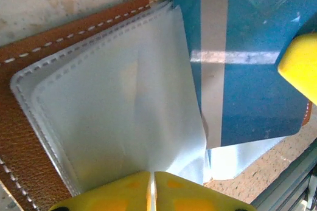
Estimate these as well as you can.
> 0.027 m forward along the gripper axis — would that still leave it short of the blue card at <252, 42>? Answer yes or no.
no
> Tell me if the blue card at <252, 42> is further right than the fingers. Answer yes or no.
yes
